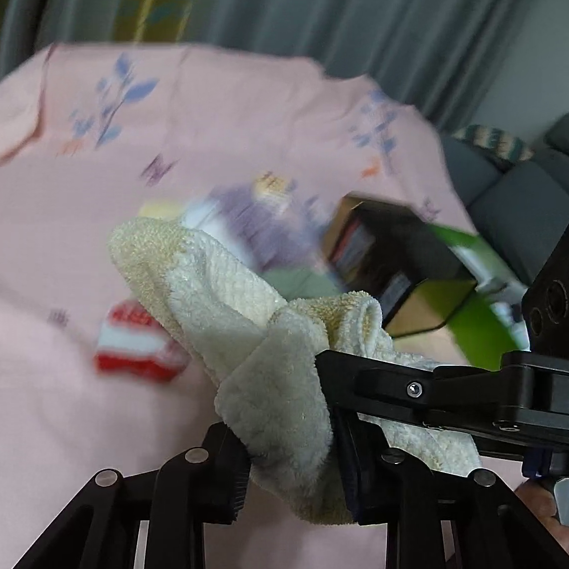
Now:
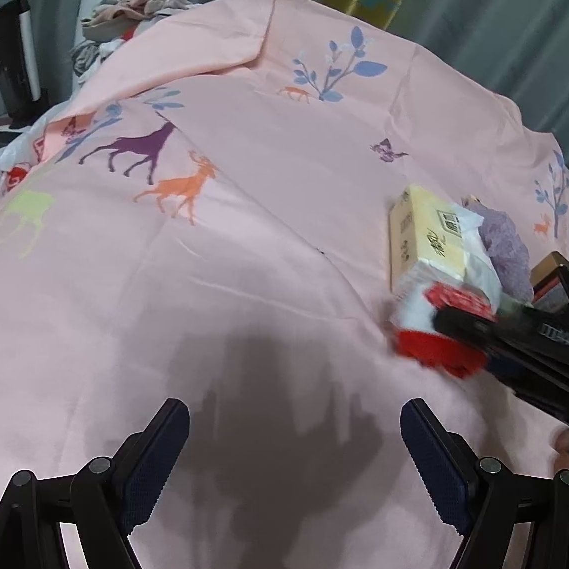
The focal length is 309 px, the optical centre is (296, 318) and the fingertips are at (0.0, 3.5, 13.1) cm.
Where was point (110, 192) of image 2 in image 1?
out of view
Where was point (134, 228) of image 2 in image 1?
out of view
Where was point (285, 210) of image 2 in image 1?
[33, 286]
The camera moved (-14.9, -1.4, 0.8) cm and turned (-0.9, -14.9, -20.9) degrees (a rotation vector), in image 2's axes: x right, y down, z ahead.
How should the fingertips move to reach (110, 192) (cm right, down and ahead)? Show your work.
Same point in image 1: out of view, so can't triangulate
Estimated depth ≈ 19.6 cm
Right of the camera ≈ -14.6 cm
Down from the camera ≈ -9.9 cm
Offset = (right, down, depth) − fingertips = (-14.6, -9.9, 19.6) − (0.0, 3.5, 13.1) = (-14.6, -13.4, 6.5) cm
Between the fingers? no
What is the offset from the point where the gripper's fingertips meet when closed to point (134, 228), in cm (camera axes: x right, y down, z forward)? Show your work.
Same point in image 1: out of view, so can't triangulate
Estimated depth ≈ 18.9 cm
Right of the camera ≈ -11.4 cm
Down from the camera ≈ -6.3 cm
Offset = (right, down, depth) − fingertips = (-11.4, -6.3, 18.9) − (0.0, 3.5, 13.1) = (-11.4, -9.8, 5.8) cm
Between the fingers? no
